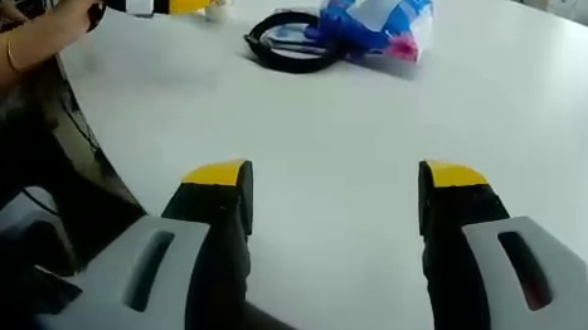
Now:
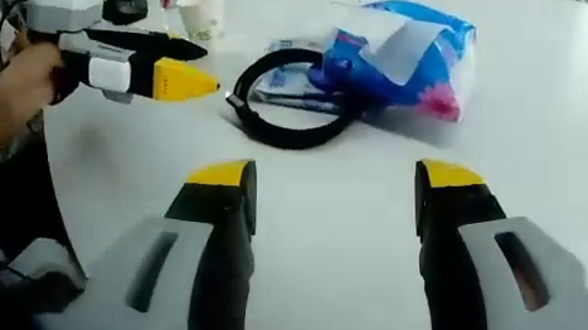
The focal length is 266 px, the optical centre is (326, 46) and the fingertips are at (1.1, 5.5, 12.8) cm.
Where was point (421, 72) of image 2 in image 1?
[390, 23]
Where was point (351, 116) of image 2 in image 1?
[338, 56]
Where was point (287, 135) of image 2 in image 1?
[290, 63]
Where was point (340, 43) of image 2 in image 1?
[332, 5]
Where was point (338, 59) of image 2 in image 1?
[330, 15]
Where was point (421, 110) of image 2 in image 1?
[390, 51]
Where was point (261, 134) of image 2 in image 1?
[270, 62]
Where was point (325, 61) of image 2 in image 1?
[321, 17]
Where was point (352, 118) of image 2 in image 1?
[338, 58]
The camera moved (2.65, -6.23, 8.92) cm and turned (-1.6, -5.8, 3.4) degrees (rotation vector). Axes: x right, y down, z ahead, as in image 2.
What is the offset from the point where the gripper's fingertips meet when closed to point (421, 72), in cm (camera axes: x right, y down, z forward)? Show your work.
Same point in image 1: (390, 23)
Lens distortion: small
Without the rotation = (390, 23) rotated by (1.6, 5.8, -3.4) degrees = (418, 10)
Disparity in y = 10 − 72 = -62 px
Pixels from centre = 10 − 46 = -36 px
Depth = (focal length × move down − pixels from centre × move ahead) ÷ disparity = (266 × (-6.23) − (-36) × 8.92) ÷ (-62) = (-1657.18 − (-321.12)) ÷ (-62) = -1336.06 ÷ (-62) = 21.5 cm
Right of the camera ≈ 8.1 cm
Down from the camera ≈ 2.2 cm
Offset = (right, down, depth) − fingertips = (8.1, 2.2, 21.5) − (1.1, 5.5, 12.8) = (7.0, -3.3, 8.7) cm
Between the fingers? no
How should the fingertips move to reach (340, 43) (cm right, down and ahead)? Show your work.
Same point in image 1: (332, 5)
Lens distortion: small
Without the rotation = (332, 5) rotated by (1.6, 5.8, -3.4) degrees = (356, -4)
Disparity in y = -4 − 43 = -47 px
Pixels from centre = -4 − 46 = -50 px
Depth = (focal length × move down − pixels from centre × move ahead) ÷ disparity = (266 × (-6.23) − (-50) × 8.92) ÷ (-47) = (-1657.18 − (-446)) ÷ (-47) = -1211.18 ÷ (-47) = 25.8 cm
Right of the camera = (x − centre x) × depth ÷ focal length = (340 − 326) × 25.8 ÷ 266 = 1.4 cm
Down from the camera = (y − centre y) × depth ÷ focal length = (43 − 46) × 25.8 ÷ 266 = -0.3 cm
Offset = (right, down, depth) − fingertips = (1.4, -0.3, 25.8) − (1.1, 5.5, 12.8) = (0.3, -5.8, 13.0) cm
Between the fingers? no
